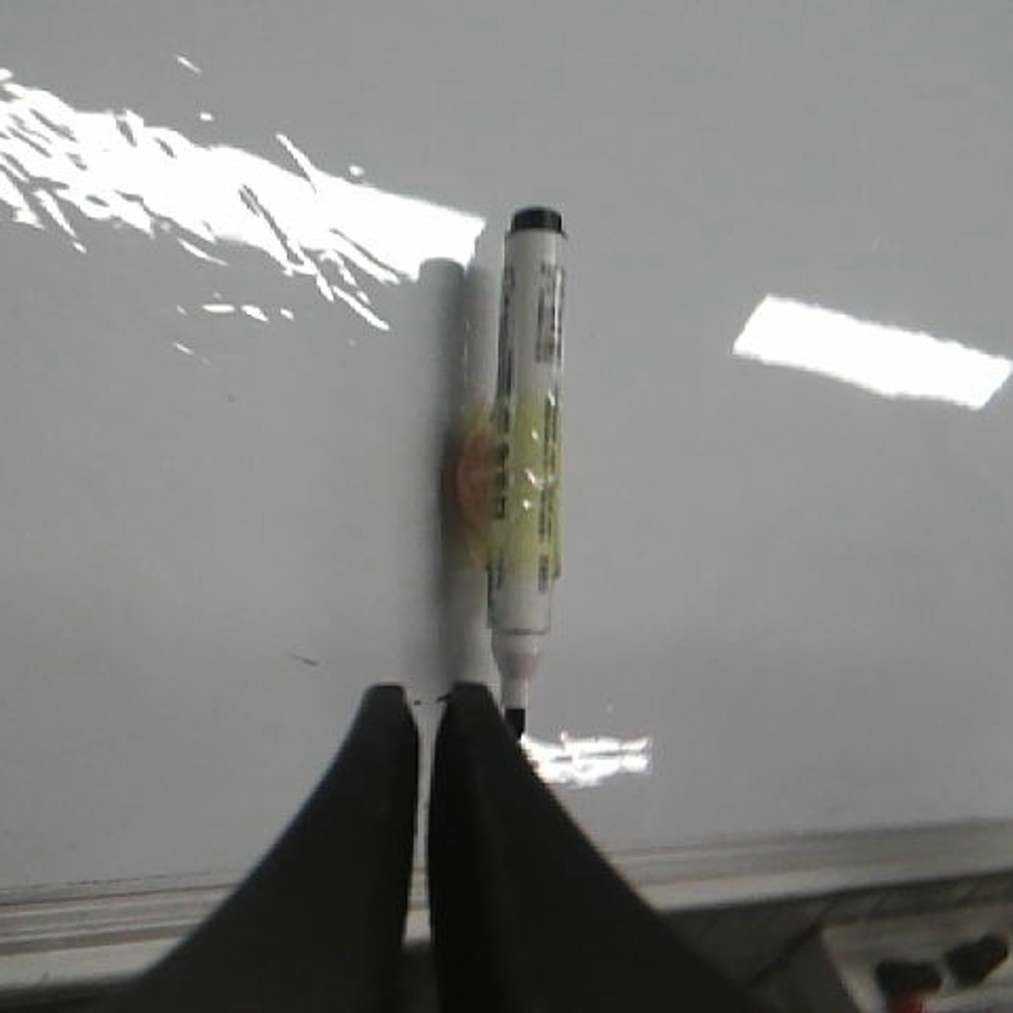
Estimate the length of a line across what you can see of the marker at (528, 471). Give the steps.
Actual size: about 1.5 cm
Edges: (496, 471), (557, 472)
Size in pixels = sqrt((557 - 496)^2 + (472 - 471)^2) = 61 px
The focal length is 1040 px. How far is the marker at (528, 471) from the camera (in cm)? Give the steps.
Distance = focal length * actual size / size in pixels = 1040 * 1.5 / 61 = 25.6 cm
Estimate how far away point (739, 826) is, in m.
0.29
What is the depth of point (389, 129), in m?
0.26
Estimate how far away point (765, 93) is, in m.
0.34
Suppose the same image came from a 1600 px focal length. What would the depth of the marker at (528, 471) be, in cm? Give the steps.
Distance = focal length * actual size / size in pixels = 1600 * 1.5 / 61 = 39.3 cm
